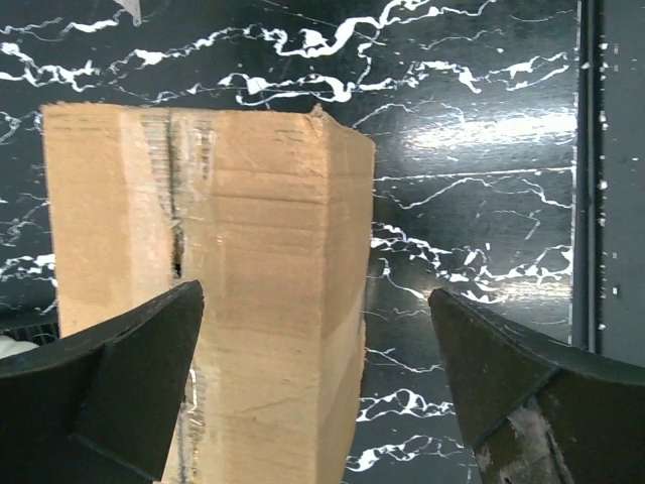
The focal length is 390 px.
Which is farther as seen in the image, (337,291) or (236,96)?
(236,96)

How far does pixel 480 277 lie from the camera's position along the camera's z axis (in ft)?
1.08

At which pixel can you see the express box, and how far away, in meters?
(217, 273), 0.185 meters

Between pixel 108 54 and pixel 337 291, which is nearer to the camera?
pixel 337 291

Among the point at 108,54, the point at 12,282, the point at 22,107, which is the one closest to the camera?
the point at 108,54

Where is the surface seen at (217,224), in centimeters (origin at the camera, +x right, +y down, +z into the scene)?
(-4.9, -1.0, 18.0)

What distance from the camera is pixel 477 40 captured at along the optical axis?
0.30m

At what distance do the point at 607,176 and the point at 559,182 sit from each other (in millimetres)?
32

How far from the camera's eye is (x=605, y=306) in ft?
1.02

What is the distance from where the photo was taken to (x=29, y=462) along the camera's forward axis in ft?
0.22

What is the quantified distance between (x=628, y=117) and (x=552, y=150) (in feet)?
0.17

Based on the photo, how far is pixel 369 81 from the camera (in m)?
0.32

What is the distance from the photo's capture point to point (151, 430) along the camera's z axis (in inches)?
4.20

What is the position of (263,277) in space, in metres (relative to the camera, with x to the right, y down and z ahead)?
(-0.028, 0.015, 0.181)

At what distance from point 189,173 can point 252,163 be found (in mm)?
31

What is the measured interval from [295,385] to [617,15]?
1.089 ft

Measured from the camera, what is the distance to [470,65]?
0.30 metres

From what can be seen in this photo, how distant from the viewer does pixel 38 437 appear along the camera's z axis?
67 mm
